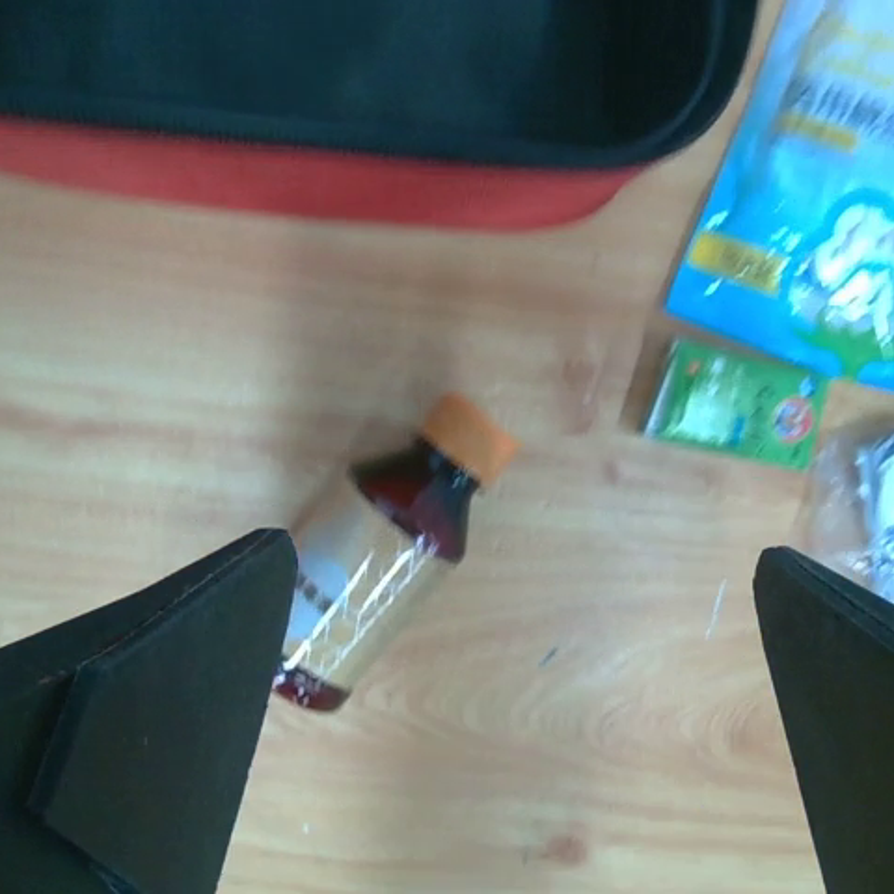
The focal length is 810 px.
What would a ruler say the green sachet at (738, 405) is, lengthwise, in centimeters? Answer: 5.7 cm
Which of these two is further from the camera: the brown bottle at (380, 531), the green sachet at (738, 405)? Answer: the green sachet
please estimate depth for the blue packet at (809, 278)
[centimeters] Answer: 27.0 cm
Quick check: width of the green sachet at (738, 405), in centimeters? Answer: 3.2 cm
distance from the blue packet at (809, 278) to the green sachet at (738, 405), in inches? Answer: 2.0 in
